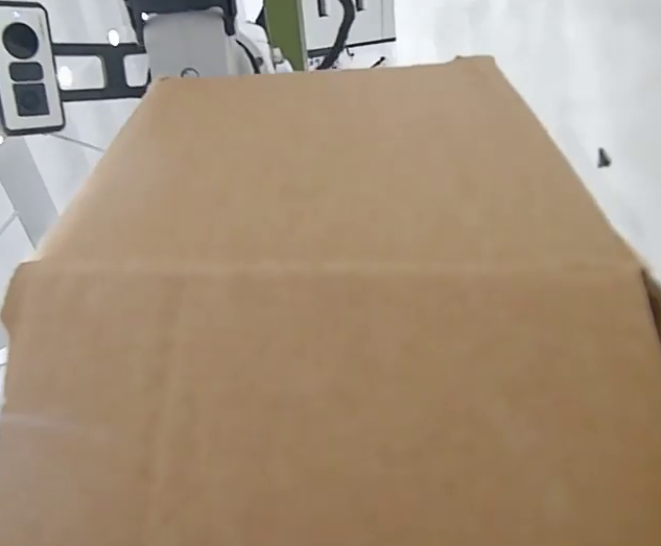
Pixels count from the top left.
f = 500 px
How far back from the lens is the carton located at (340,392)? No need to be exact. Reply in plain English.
The distance between the lens and the carton located at (340,392) is 6 cm.
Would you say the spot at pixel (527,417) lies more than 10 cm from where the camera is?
No.
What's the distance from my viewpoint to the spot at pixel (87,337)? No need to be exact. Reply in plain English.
The range from the camera to the spot at pixel (87,337) is 6 cm.
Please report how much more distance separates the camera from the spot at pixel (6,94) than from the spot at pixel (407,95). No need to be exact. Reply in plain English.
Behind the spot at pixel (407,95), at a greater camera distance, sits the spot at pixel (6,94), by 12 cm.
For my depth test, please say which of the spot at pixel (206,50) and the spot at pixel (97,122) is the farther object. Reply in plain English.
Of the spot at pixel (206,50) and the spot at pixel (97,122), the more remote from the camera is the spot at pixel (97,122).
